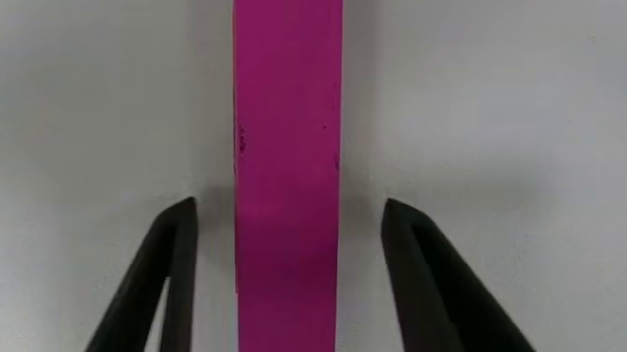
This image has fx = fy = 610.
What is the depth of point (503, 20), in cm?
11.6
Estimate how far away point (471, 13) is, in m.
0.12
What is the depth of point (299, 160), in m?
0.11
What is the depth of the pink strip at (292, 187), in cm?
11.7
